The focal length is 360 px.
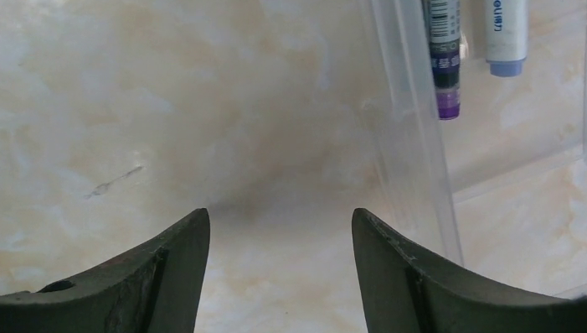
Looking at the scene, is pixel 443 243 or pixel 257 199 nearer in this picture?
pixel 257 199

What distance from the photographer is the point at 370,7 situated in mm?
126

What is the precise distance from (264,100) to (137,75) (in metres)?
0.045

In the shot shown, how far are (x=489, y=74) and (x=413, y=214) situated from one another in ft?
0.227

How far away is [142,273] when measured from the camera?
8.2 centimetres

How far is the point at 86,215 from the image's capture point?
0.146 metres

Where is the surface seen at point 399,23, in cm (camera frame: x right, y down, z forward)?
(3.8, -5.2, 13.0)

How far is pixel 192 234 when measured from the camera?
11.8cm

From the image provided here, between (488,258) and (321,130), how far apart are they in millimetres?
124

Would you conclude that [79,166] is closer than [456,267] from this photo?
No

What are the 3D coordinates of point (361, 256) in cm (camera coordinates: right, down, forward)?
(2.5, 3.2, 13.1)

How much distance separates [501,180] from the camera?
0.171m

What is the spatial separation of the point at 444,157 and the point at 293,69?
0.079 m

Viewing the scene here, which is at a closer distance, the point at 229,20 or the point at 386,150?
the point at 229,20

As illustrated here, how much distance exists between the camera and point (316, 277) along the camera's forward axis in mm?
182

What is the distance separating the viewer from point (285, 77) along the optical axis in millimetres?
133

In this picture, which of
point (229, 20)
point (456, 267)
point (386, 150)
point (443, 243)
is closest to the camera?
point (456, 267)

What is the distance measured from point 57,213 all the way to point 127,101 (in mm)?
58

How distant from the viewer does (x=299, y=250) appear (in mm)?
172

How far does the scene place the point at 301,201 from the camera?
159 millimetres

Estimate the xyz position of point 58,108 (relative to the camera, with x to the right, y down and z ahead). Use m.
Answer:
(-0.083, -0.020, 0.125)

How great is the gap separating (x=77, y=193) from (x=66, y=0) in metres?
0.071

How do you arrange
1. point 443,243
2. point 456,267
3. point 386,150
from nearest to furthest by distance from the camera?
point 456,267 < point 386,150 < point 443,243
